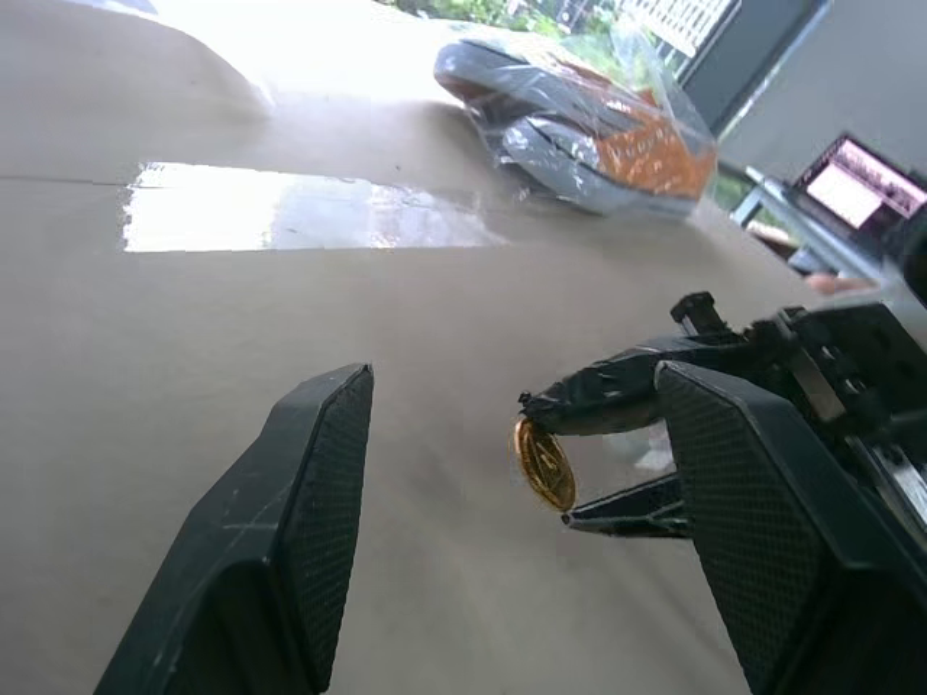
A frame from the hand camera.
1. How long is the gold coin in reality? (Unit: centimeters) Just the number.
2.4
